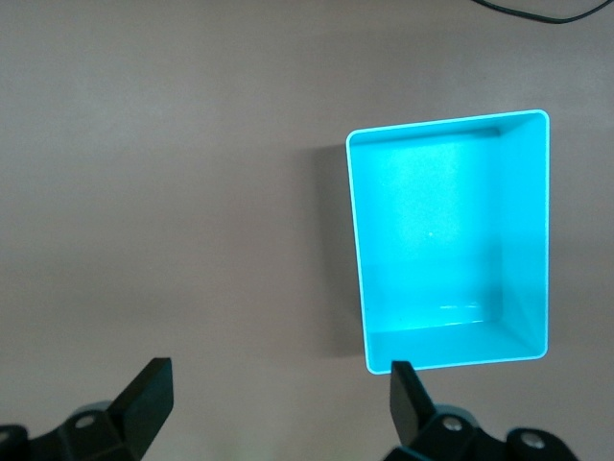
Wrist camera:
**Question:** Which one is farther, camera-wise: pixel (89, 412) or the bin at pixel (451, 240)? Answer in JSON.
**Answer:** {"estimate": "bin at pixel (451, 240)"}

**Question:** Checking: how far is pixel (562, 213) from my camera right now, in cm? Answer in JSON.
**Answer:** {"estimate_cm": 54.4}

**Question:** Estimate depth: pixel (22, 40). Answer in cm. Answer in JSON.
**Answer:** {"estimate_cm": 52.0}

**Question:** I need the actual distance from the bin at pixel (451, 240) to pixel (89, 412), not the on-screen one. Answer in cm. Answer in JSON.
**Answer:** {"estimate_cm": 52.9}

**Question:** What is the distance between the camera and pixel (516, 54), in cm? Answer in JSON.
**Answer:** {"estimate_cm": 50.8}

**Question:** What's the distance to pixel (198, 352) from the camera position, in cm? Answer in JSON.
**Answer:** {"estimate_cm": 59.7}

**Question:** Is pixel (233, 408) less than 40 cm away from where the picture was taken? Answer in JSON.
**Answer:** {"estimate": false}

